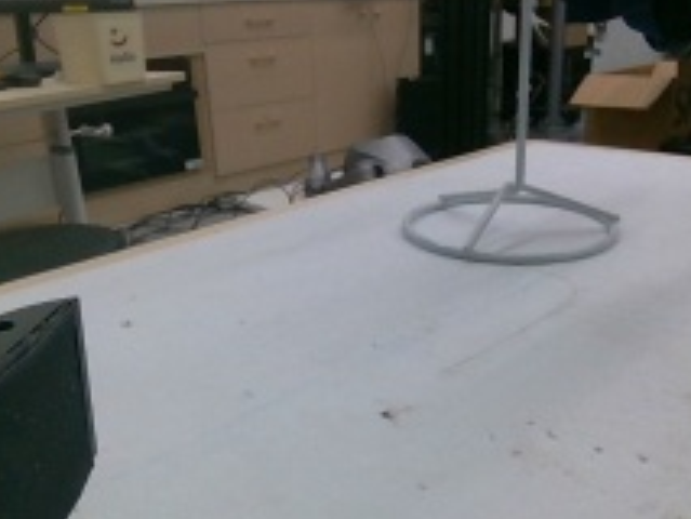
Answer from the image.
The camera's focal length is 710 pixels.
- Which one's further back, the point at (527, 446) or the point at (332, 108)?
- the point at (332, 108)
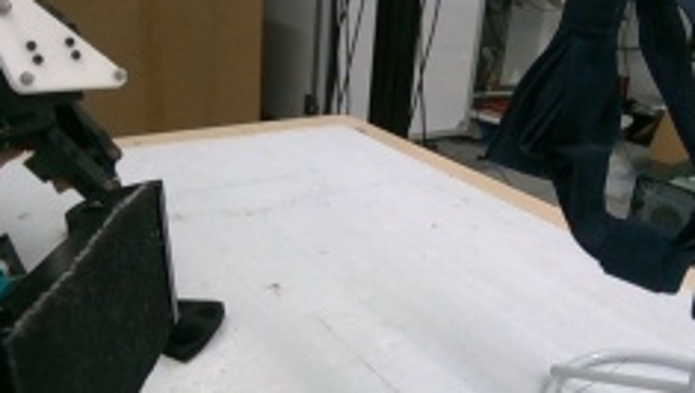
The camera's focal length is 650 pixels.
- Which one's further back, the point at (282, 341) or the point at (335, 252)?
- the point at (335, 252)
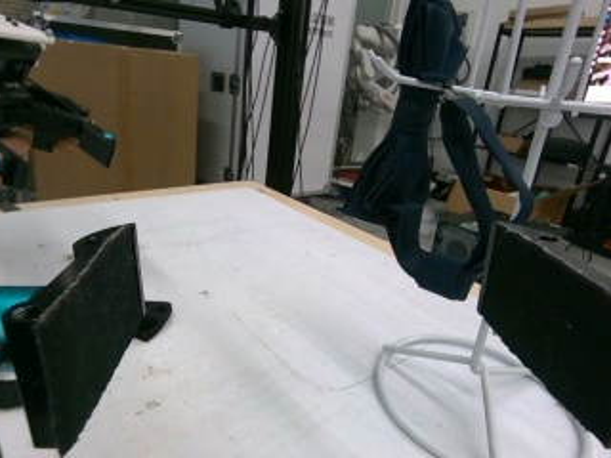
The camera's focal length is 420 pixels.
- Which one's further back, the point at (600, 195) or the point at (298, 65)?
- the point at (600, 195)
